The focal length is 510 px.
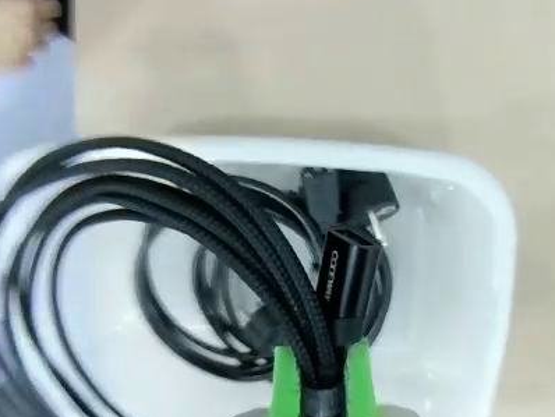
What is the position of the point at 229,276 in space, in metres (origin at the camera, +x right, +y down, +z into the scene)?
(-0.037, 0.051, 0.381)

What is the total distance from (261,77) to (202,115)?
5.5 centimetres

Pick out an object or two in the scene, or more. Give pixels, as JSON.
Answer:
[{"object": "bin", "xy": [483, 274]}, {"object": "braided coil", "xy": [134, 209]}]

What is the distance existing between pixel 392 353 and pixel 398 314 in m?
0.03

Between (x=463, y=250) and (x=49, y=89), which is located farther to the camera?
(x=49, y=89)

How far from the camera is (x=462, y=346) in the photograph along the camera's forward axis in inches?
14.04

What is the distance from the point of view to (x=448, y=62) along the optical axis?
319 millimetres

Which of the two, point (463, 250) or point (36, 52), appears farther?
point (36, 52)

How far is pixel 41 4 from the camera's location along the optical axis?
48.5cm

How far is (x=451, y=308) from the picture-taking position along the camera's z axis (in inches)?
13.81

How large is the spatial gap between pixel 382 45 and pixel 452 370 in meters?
0.25

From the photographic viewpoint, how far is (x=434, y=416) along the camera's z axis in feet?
1.23

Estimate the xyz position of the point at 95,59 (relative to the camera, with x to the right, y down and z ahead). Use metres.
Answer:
(-0.155, -0.127, 0.399)

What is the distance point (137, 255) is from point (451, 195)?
25.4 centimetres

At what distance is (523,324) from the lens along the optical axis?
0.34 meters

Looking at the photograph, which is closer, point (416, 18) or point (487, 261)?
point (487, 261)

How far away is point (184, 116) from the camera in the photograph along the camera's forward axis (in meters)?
0.39

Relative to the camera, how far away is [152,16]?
0.38 metres
